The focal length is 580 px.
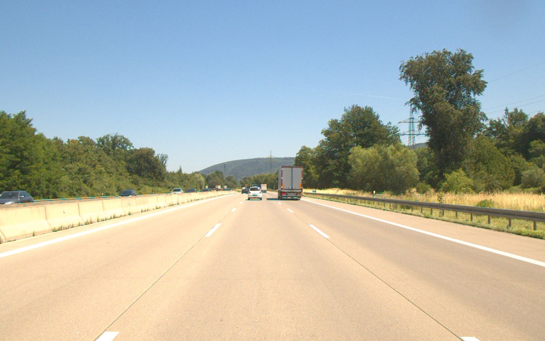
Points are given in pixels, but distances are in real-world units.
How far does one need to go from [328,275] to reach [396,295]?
2.05 metres

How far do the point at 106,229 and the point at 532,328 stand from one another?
1607cm

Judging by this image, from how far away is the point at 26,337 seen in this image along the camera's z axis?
227 inches

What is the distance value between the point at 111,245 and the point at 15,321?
27.2 feet

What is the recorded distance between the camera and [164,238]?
1673cm

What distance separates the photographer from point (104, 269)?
10.5 meters

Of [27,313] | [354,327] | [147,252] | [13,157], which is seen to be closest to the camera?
[354,327]

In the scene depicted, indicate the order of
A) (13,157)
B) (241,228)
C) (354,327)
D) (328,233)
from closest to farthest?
(354,327), (328,233), (241,228), (13,157)

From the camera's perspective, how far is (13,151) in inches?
2706

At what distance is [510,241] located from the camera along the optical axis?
55.6ft

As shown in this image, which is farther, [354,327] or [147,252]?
[147,252]

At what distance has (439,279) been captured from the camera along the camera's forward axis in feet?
31.9

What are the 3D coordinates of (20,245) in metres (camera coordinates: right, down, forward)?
(-6.41, 1.81, 14.64)

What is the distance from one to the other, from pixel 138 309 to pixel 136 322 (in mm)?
617

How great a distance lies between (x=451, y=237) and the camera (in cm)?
1786

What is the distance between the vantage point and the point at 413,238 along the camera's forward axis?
17.5m

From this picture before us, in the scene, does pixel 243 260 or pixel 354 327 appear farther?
pixel 243 260

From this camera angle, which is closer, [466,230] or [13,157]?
[466,230]

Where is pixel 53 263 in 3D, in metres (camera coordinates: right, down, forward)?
(-4.27, 1.73, 11.23)

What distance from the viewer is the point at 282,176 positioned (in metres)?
68.7

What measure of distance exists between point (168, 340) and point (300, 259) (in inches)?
258

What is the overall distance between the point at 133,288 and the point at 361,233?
38.1 ft

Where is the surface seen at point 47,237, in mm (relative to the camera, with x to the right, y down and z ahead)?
(-6612, 1865, 16932)
